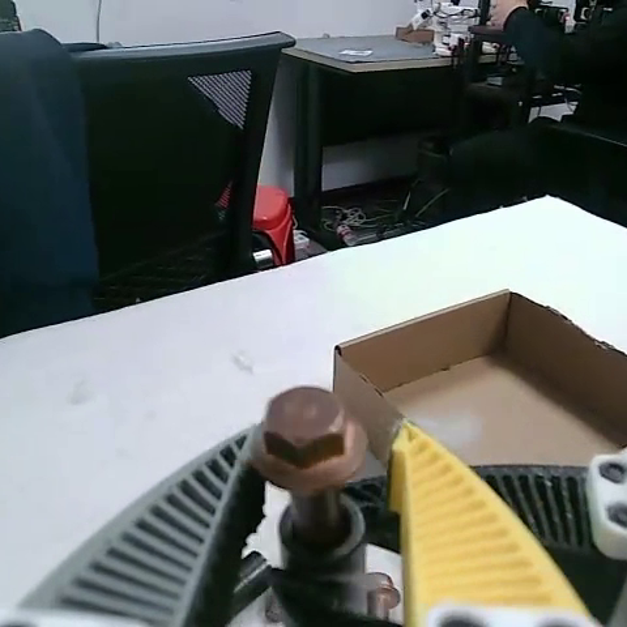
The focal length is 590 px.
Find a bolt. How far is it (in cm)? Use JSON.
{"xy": [310, 447], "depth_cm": 9.9}
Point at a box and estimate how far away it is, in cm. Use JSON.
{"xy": [495, 375], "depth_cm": 40.3}
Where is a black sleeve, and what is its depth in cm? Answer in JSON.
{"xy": [618, 42], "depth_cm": 127.3}
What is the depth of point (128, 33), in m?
1.636
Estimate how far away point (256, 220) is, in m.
1.332
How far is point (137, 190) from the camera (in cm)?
59.2
